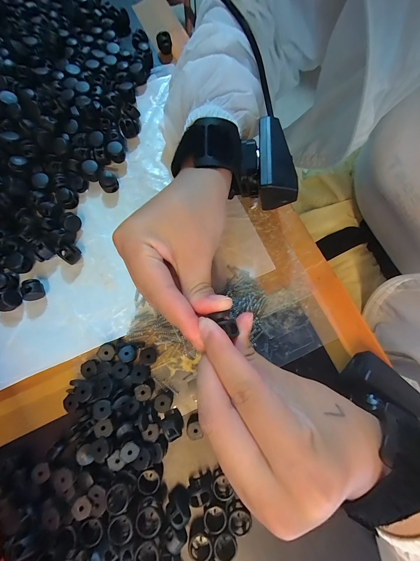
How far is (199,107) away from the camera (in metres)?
0.196

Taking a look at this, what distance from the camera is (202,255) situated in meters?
0.162

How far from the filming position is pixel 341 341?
8.40 inches

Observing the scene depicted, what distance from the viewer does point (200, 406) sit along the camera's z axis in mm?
121

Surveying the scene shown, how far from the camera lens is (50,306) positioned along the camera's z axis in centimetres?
21.9

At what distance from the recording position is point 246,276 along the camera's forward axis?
22.7 cm

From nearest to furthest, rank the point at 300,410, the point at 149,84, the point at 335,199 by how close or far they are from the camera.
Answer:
the point at 300,410 → the point at 149,84 → the point at 335,199

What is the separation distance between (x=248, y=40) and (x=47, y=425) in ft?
1.204

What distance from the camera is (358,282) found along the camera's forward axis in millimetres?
334

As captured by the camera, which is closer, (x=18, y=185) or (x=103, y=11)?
(x=18, y=185)

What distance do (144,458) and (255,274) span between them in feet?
0.551

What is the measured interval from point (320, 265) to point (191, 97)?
0.182m

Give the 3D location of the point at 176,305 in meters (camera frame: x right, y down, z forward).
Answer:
(-0.019, 0.015, 0.144)

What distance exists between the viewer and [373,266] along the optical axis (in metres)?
0.326

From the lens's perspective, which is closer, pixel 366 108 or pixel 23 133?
pixel 366 108

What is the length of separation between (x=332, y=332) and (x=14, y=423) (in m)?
0.274

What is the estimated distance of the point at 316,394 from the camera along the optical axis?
0.143 m

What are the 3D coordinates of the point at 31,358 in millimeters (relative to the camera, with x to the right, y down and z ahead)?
(-148, 65, 204)

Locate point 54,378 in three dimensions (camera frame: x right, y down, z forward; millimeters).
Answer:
(-130, 81, 206)

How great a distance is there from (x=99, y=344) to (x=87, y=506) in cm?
10.8

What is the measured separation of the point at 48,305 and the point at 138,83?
0.261 m

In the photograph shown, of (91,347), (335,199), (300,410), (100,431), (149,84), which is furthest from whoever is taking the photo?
(335,199)

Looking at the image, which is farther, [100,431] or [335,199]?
[335,199]
